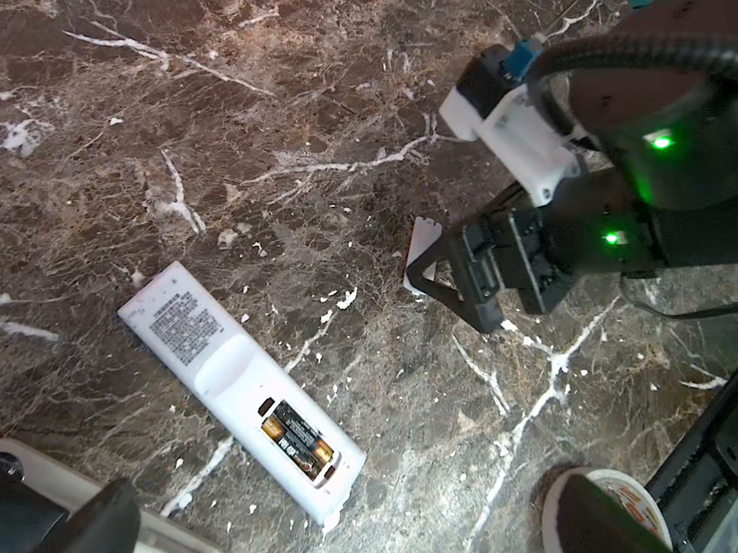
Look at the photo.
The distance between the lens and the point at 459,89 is 26.5 centimetres.
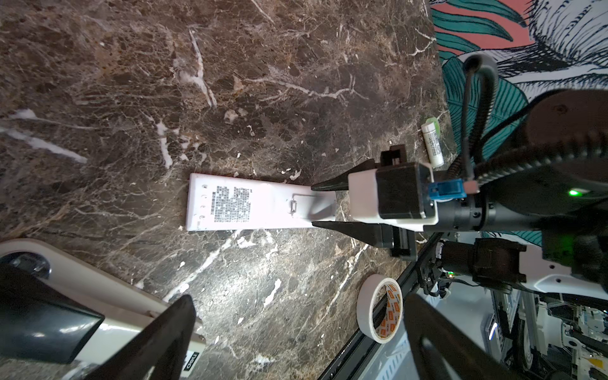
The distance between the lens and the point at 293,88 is 28.2 centimetres.
